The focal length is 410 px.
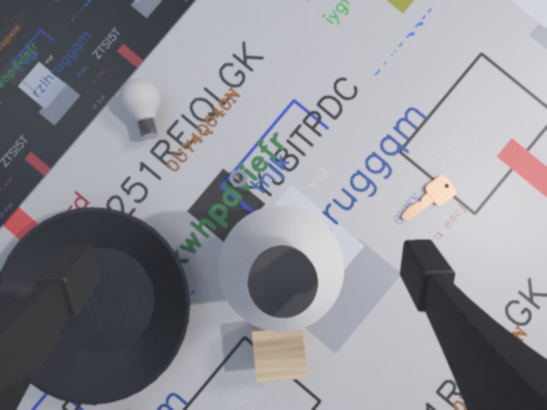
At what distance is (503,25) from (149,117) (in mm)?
297

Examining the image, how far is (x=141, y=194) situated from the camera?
33.4 centimetres

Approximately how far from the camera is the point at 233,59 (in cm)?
33.7

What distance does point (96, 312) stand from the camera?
327 millimetres

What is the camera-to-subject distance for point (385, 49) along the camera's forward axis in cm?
33.6

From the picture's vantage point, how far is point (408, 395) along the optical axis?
1.075 ft

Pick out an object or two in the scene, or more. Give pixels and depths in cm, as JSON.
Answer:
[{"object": "cube", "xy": [279, 354], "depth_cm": 29.3}, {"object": "bulb", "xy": [141, 105], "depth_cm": 30.9}, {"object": "nut", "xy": [237, 172], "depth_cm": 32.7}, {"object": "plate", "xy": [117, 312], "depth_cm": 32.7}, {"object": "key", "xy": [431, 196], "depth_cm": 32.9}, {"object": "bottle", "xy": [281, 268], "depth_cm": 17.3}]

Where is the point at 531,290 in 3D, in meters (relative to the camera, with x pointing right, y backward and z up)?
(0.208, -0.330, -0.069)

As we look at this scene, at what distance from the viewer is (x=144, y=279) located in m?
0.327

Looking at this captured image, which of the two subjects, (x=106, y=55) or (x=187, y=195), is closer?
(x=187, y=195)

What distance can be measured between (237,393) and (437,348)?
165 millimetres

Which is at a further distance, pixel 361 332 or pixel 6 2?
pixel 6 2

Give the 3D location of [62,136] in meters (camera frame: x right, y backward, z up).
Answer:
(-0.507, -0.984, 0.166)

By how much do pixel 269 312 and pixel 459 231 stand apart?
0.222 meters

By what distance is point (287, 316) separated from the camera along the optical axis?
0.172 m

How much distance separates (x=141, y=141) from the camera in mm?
335

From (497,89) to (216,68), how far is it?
0.759 feet
